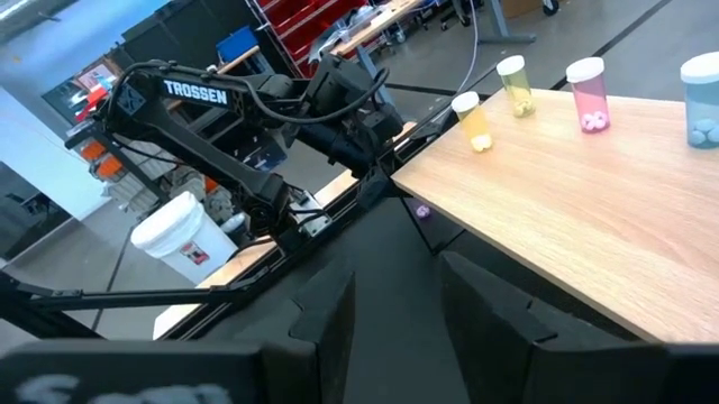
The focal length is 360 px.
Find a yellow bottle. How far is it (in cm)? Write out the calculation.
Pixel: (465, 102)
Endpoints: (462, 94), (481, 151)
Span in the image = sqrt((481 - 462)^2 + (151 - 94)^2) = 60 px
Real span ≈ 6.3 cm
Depth = focal length * real span / span in the image = 360 * 6.3 / 60 = 37.8 cm
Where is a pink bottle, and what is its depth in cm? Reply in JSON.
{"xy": [585, 71], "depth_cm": 29.5}
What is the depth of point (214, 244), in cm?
233.0
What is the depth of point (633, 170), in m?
0.273
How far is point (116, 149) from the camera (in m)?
2.209
